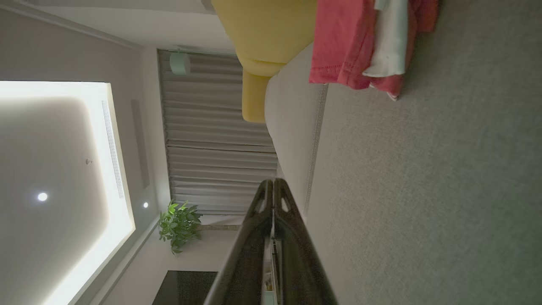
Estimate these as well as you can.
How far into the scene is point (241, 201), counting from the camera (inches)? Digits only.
165.0
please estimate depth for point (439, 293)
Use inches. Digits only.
5.1
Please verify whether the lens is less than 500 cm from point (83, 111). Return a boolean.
true
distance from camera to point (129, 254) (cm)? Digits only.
308.8
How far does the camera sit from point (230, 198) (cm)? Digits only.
416.0
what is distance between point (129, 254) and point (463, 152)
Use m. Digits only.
3.941
